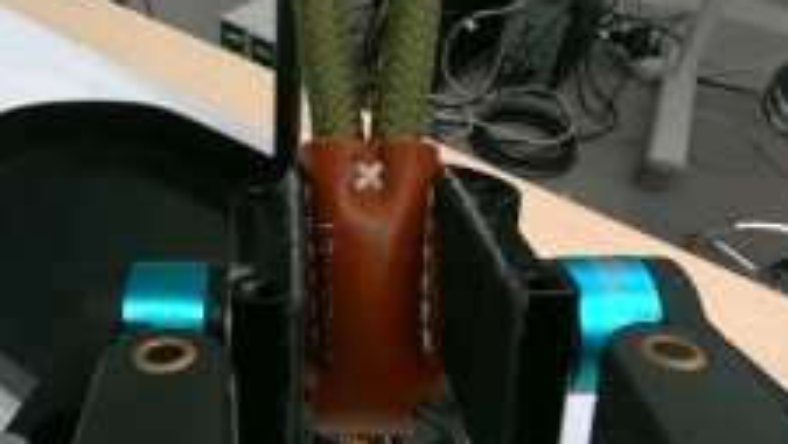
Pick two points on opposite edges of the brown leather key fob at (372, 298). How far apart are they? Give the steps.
Physical size ≈ 4.0 cm
Opposite edges: (370, 140), (375, 430)
Size in the image = √((375 − 370)² + (430 − 140)²) = 290 px
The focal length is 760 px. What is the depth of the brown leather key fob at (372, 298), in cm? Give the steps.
Distance from the camera = focal length × physical size ÷ size in the image = 760 × 4.0 ÷ 290 = 10.5 cm
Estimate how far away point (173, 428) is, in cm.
5.9
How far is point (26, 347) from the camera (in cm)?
30.7
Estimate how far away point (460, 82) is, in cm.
174.1
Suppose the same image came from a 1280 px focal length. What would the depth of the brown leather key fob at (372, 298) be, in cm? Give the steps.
Distance from the camera = focal length × physical size ÷ size in the image = 1280 × 4.0 ÷ 290 = 17.7 cm
